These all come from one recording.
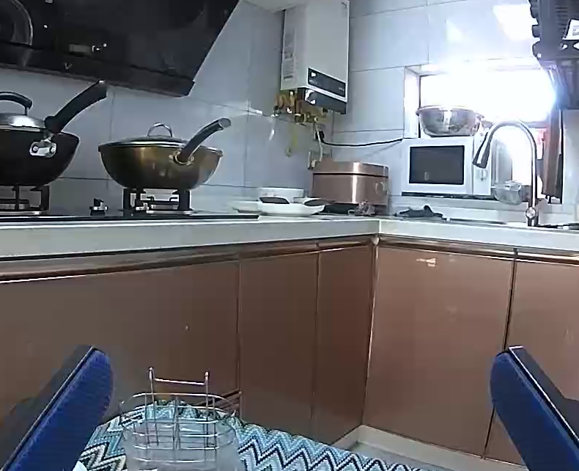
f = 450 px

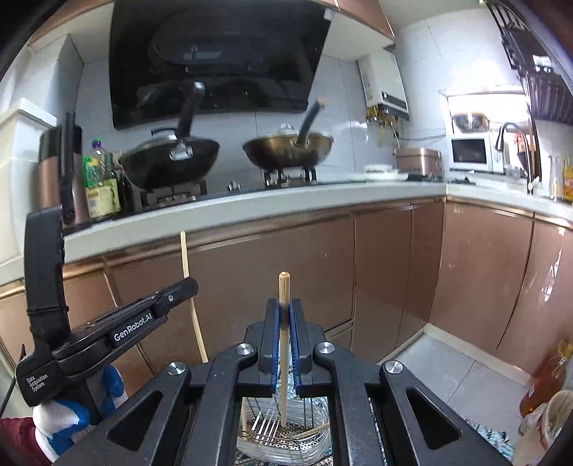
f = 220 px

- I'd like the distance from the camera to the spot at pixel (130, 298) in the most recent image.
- 1.1 feet
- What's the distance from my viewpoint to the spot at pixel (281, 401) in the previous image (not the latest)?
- 3.7 feet
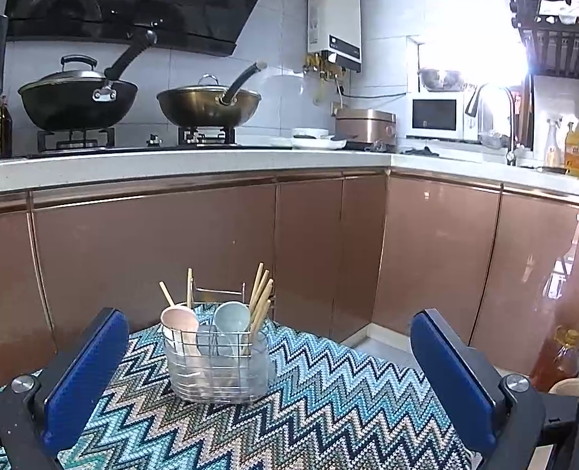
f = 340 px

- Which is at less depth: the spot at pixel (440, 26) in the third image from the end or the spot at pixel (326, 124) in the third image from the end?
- the spot at pixel (440, 26) in the third image from the end
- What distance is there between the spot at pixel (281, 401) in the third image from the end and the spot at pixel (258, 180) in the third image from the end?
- 3.2 feet
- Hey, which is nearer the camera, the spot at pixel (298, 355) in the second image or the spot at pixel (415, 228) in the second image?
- the spot at pixel (298, 355) in the second image
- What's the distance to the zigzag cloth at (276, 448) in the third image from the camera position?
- 1.2 feet
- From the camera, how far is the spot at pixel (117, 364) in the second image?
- 1.1 feet
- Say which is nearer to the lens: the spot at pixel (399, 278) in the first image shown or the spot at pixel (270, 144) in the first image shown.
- the spot at pixel (399, 278) in the first image shown
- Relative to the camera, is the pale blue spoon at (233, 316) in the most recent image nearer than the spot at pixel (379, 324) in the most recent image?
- yes
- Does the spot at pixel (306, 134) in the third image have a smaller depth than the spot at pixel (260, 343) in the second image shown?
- no
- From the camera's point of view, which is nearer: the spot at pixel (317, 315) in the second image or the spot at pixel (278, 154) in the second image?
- the spot at pixel (317, 315) in the second image
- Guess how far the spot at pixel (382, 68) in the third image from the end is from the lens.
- 6.6 feet
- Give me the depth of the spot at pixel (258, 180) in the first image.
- 6.0 feet
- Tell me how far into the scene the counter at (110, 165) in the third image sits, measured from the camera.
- 1.7 feet
